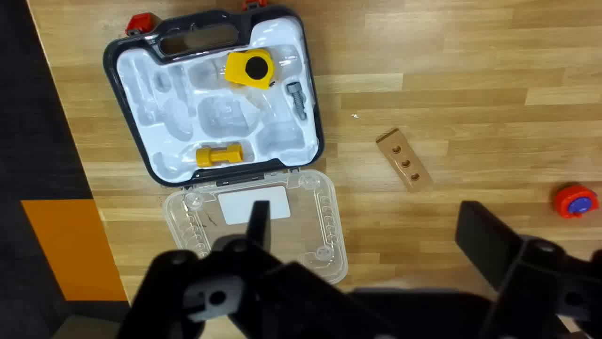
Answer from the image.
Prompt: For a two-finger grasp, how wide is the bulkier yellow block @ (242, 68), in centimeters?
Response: 6.6

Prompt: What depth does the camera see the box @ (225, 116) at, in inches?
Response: 20.3

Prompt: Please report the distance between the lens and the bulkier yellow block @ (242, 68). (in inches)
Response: 18.2

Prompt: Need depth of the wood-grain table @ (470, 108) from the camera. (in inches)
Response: 20.8

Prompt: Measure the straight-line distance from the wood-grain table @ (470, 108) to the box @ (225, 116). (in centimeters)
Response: 37.3

